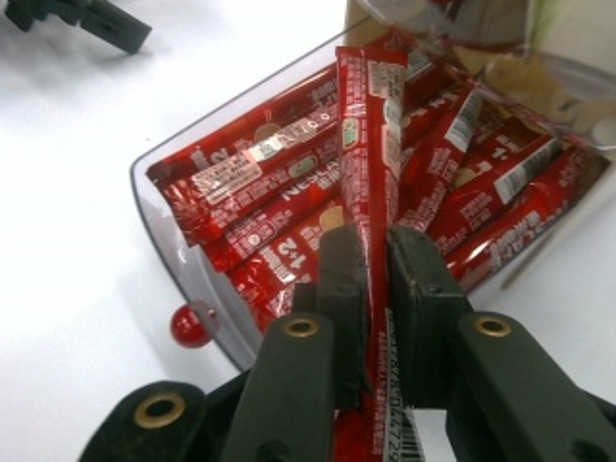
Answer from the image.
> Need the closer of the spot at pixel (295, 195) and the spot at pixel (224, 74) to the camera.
The closer one is the spot at pixel (295, 195).
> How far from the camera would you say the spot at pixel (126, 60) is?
I'd say 12.0 inches.
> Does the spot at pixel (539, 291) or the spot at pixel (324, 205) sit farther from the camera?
The spot at pixel (539, 291) is deeper.
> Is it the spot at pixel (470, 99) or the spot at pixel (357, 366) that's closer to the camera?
The spot at pixel (357, 366) sits closer.
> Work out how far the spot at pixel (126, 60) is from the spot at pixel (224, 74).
Around 2.8 inches.
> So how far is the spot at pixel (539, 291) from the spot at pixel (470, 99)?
About 4.2 inches apart.
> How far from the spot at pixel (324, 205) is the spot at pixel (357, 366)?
roughly 4.2 inches
